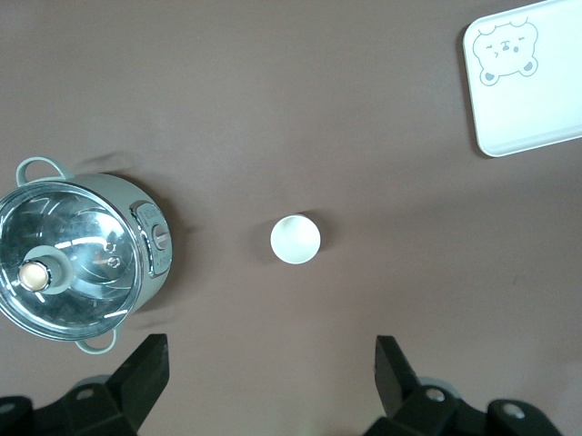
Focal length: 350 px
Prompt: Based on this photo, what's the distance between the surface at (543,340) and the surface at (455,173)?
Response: They're about 365mm apart.

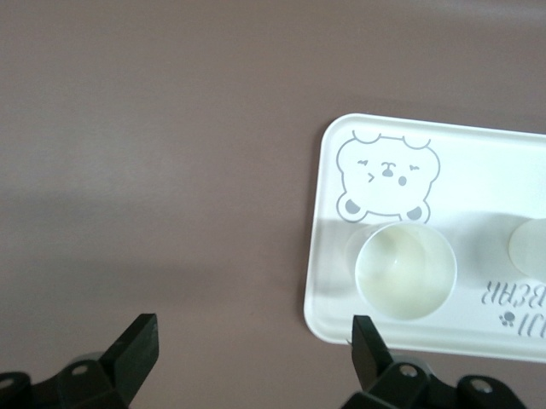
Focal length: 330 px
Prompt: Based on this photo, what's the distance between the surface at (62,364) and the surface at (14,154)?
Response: They're about 213mm apart.

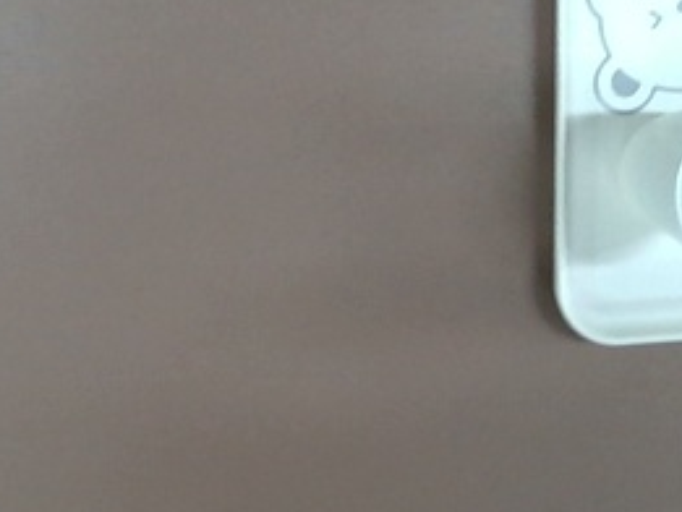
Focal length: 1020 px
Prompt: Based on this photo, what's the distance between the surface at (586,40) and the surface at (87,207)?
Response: They're about 261mm apart.

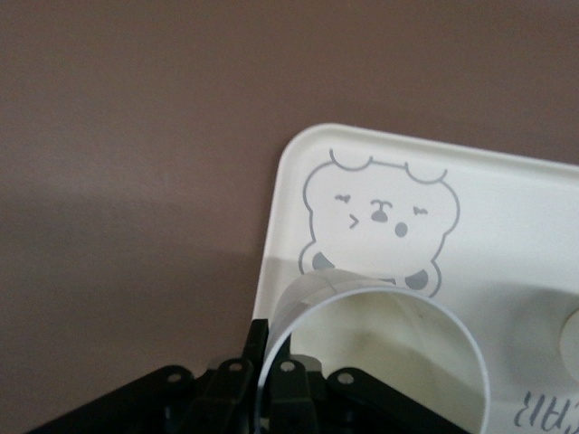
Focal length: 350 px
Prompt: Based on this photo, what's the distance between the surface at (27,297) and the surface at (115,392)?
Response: They're about 178mm apart.

